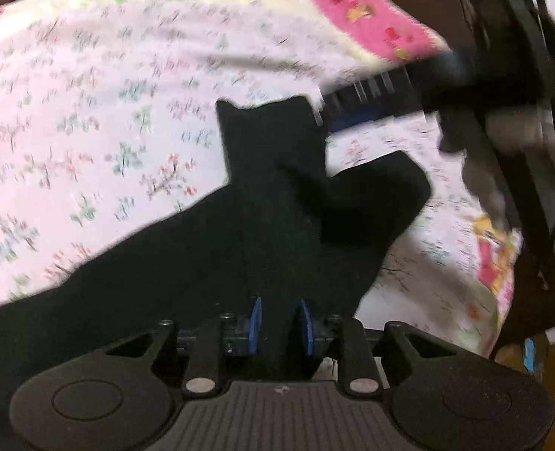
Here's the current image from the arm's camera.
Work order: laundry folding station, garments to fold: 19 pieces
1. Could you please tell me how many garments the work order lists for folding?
The work order lists 19 pieces to fold.
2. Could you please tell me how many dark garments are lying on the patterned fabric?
There appears to be one dark garment on the fabric.
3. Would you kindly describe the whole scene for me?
A dark piece of clothing is spread out, partly folded, on a white fabric with a small floral print. Black gripper parts are at the bottom of the view, and another dark, blurry mechanical arm reaches in from the upper right. A pink patterned area is visible along the right side of the fabric.
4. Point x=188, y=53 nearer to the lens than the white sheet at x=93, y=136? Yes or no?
no
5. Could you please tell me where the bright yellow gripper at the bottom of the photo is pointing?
The gripper at the bottom of the photo is actually black rather than bright yellow, and it points toward the dark cloth.
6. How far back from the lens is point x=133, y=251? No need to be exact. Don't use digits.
seventeen centimetres
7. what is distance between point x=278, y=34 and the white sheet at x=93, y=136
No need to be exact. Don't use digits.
forty centimetres
